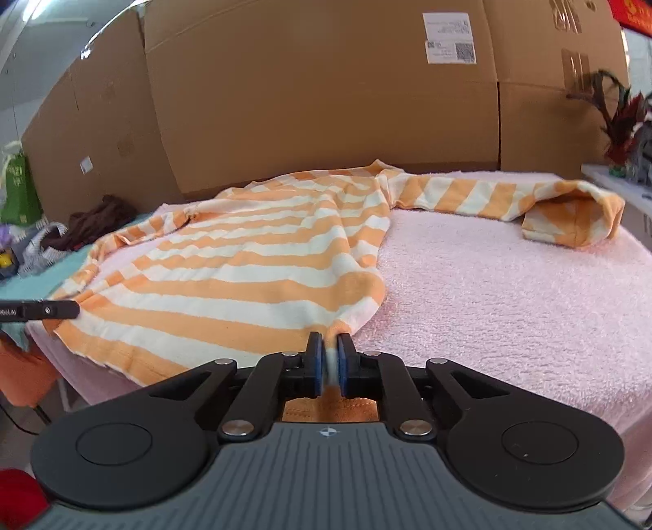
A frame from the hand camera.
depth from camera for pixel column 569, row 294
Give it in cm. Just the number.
15.9
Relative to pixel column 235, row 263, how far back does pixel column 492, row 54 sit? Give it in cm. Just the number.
5.7
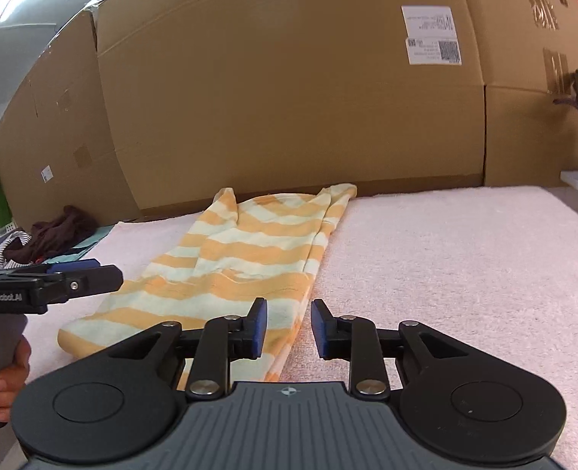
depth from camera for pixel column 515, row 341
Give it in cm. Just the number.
12.5
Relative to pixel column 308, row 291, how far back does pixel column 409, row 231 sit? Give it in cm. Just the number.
6.4
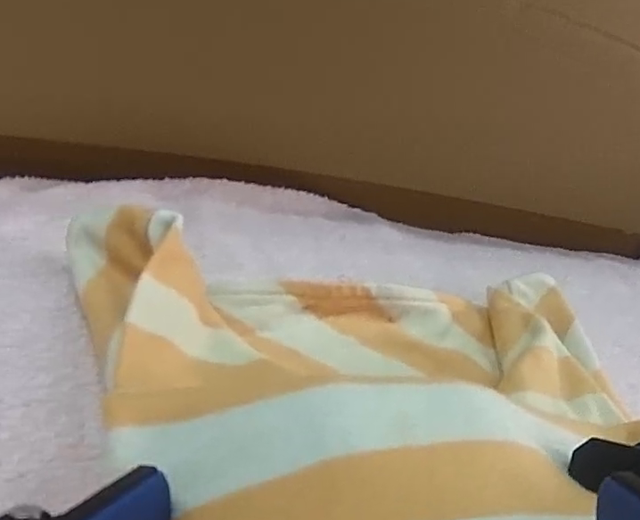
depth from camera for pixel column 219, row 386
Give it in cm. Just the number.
16.8
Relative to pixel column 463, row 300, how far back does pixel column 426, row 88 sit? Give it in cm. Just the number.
7.9
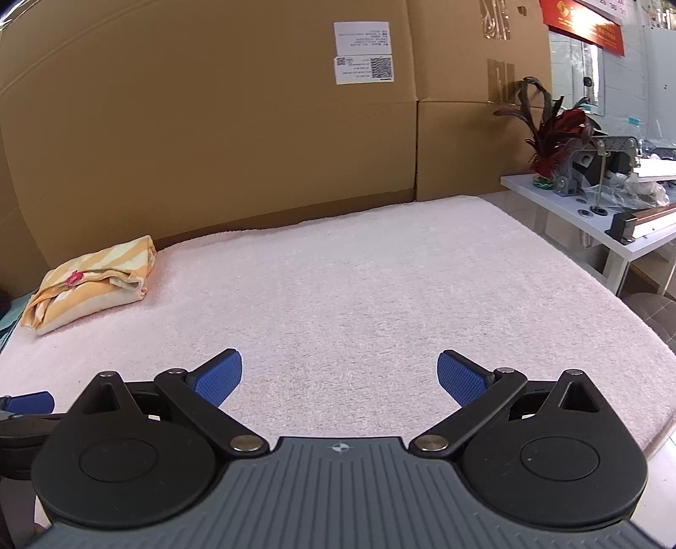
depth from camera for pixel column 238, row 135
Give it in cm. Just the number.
36.8
